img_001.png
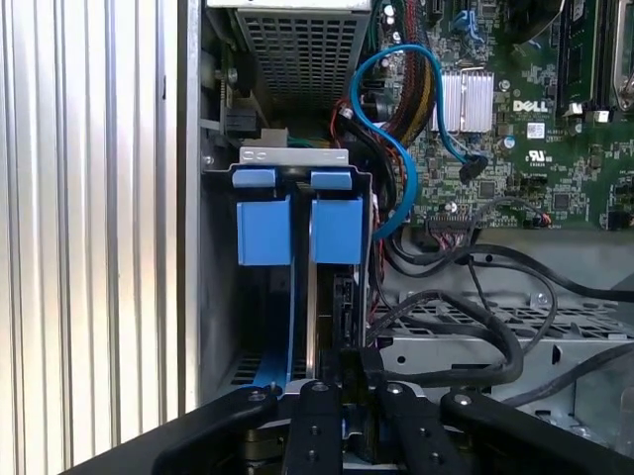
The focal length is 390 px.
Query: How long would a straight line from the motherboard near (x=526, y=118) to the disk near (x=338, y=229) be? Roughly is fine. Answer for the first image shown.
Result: I'd say 22 centimetres.
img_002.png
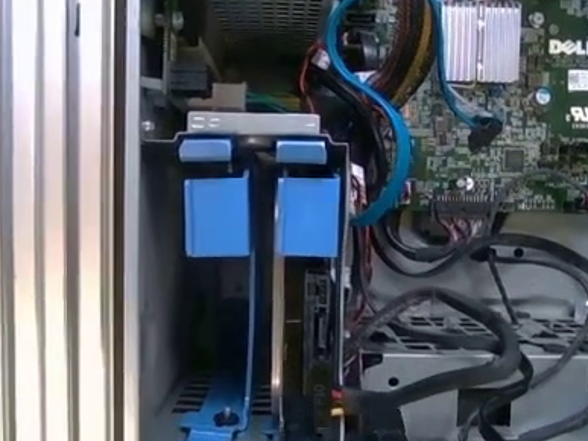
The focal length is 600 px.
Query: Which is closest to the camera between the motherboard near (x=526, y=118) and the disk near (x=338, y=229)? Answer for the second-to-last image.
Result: The disk is the nearer one.
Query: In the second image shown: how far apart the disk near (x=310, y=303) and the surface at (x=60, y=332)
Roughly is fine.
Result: 22 centimetres
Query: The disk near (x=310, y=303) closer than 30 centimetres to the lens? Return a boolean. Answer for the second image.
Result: True
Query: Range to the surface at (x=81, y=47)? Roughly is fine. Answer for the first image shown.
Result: The depth is 31 centimetres.
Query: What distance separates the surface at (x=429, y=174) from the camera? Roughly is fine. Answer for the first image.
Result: Its depth is about 29 centimetres.
